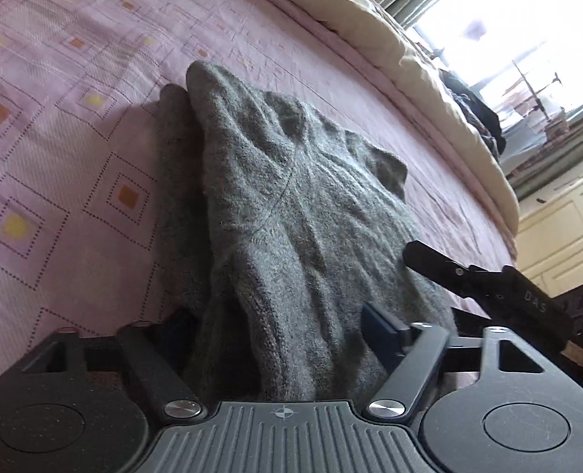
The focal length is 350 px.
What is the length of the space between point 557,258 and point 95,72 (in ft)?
8.008

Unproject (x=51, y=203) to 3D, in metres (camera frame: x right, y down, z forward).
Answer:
(-0.103, -0.013, 0.122)

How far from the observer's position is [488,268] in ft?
1.916

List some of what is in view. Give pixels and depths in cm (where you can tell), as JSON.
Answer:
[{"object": "cream duvet", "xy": [356, 11], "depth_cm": 55.5}, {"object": "grey knit garment", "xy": [287, 197], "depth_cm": 16.4}, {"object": "pink patterned bedsheet", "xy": [31, 113], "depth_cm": 12.9}, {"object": "bright window", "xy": [519, 35]}]

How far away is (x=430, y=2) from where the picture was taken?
193.7 centimetres

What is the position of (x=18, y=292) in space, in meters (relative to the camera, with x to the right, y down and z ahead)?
(-0.102, 0.022, 0.099)

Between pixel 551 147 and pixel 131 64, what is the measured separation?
3089 millimetres

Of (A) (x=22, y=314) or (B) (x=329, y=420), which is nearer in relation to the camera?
(B) (x=329, y=420)

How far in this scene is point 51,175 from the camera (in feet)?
0.418

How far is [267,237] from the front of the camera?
0.140 m

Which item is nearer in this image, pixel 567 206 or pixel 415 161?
pixel 415 161

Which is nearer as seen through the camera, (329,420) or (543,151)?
(329,420)

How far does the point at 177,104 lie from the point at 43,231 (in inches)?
4.22

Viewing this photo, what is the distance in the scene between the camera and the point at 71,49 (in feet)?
0.536

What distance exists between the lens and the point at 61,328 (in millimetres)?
105

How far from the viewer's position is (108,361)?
8.4 cm

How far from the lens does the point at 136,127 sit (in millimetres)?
177
